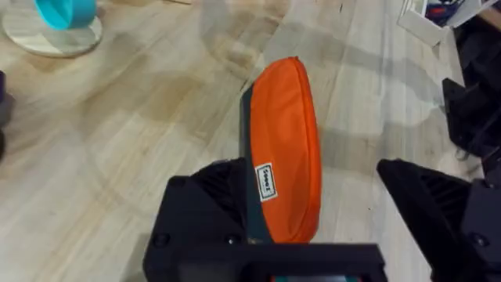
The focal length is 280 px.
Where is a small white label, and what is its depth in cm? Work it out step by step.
Position in the image: (266, 182)
Edge pixels: (263, 164), (269, 199)
Apparent span = sqrt((269 - 263)^2 + (199 - 164)^2) = 36 px
Physical span: about 3.6 cm
Distance from the camera = focal length * physical span / apparent span = 280 * 3.6 / 36 = 28.0 cm
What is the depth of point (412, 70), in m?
0.622
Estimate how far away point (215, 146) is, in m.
0.345
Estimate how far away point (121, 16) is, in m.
0.404
